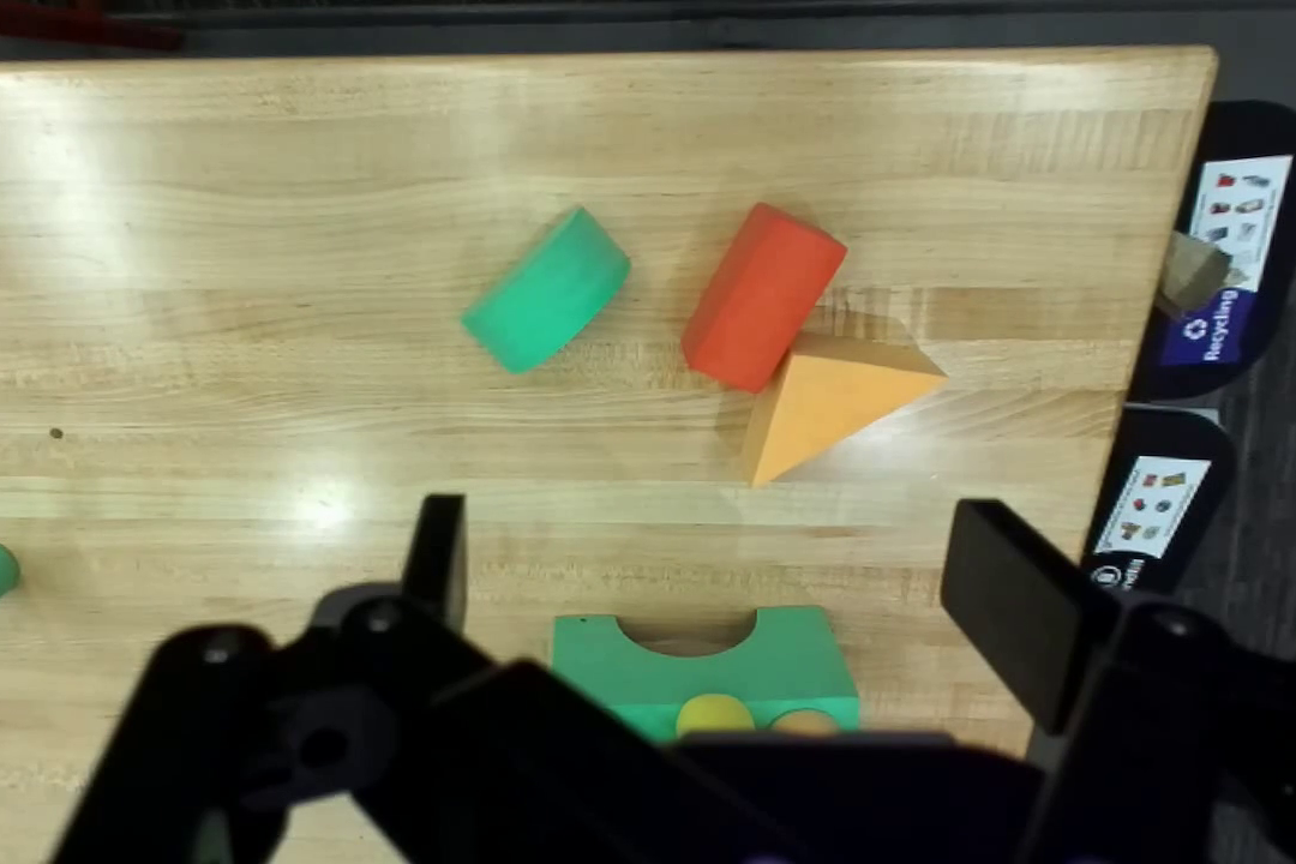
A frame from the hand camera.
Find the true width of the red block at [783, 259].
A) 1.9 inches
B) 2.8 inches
A
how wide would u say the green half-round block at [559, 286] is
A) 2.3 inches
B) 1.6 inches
B
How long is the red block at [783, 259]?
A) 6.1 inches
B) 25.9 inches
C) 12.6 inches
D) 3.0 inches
D
